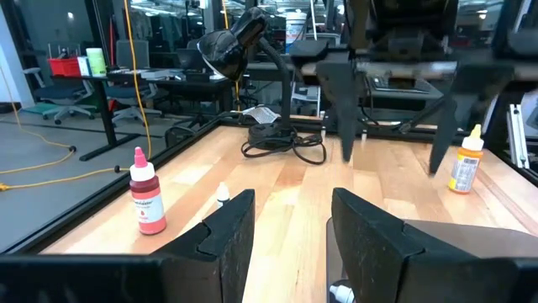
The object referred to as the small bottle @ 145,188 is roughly 11.8 centimeters long.
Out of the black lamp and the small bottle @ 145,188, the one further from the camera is the black lamp.
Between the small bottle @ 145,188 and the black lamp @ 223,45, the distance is 39.8 centimeters.
